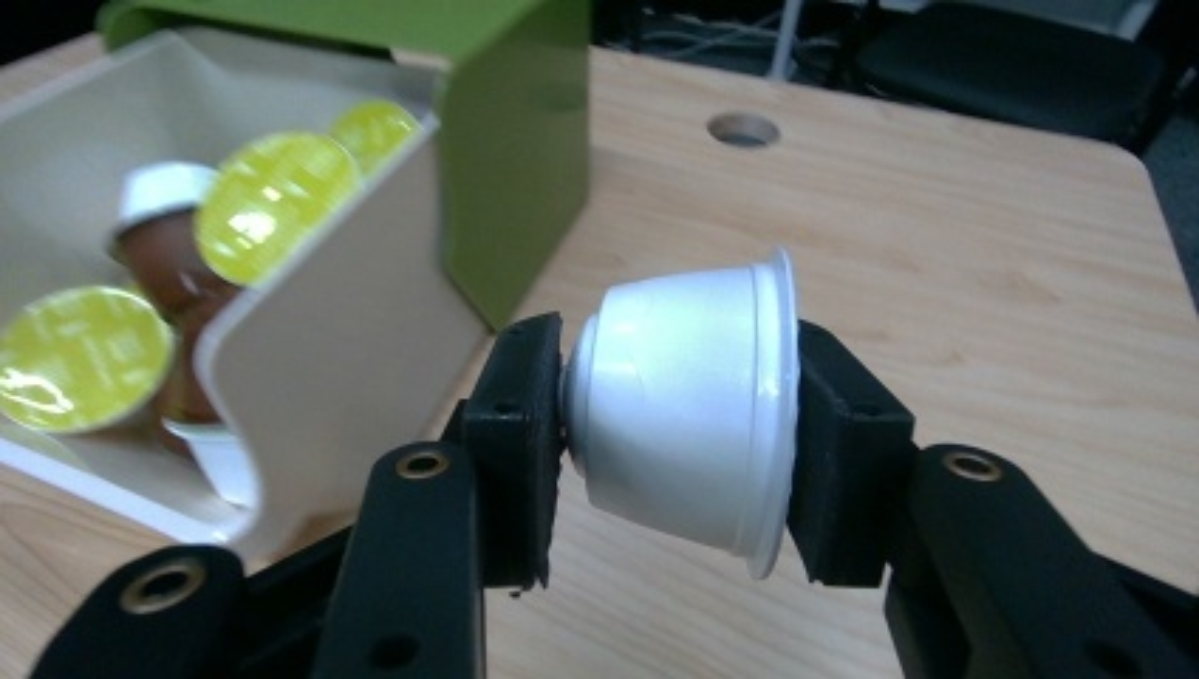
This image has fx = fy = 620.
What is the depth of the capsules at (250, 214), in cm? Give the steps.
True size ≈ 5.3 cm
Edges: (203, 260), (330, 139)
Apparent size = √((330 - 203)² + (260 - 139)²) = 175 px
Distance = focal length × true size / apparent size = 620 × 5.3 / 175 = 18.8 cm
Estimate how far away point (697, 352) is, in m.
0.086
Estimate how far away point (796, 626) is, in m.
0.201
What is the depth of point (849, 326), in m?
0.292
